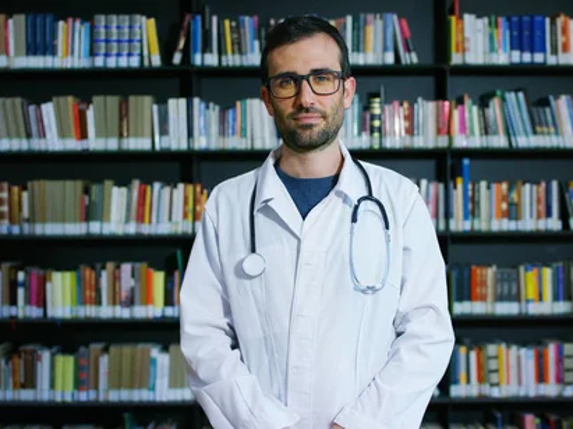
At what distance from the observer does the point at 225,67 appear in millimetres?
3780

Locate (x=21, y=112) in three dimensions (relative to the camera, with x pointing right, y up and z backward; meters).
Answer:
(-1.30, 0.50, -3.86)

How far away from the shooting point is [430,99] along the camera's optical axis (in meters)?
4.04

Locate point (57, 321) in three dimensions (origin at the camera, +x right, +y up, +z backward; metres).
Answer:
(-1.10, -0.52, -3.80)

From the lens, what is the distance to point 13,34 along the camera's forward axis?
12.6 feet

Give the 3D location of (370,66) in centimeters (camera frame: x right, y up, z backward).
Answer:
(41, 72, -375)

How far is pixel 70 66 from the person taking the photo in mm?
3851

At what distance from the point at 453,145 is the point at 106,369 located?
6.57 ft

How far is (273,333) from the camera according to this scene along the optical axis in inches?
61.8

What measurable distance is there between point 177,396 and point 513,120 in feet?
6.92

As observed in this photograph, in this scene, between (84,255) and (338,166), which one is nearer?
(338,166)

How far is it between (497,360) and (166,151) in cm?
189

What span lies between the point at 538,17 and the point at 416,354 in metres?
2.70

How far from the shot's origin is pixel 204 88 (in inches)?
162

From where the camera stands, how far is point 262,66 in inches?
63.3

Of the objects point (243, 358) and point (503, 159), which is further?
point (503, 159)

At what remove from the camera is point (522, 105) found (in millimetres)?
3726

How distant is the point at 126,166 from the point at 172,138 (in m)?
0.47

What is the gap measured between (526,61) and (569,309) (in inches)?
48.5

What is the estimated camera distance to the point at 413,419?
1.57m
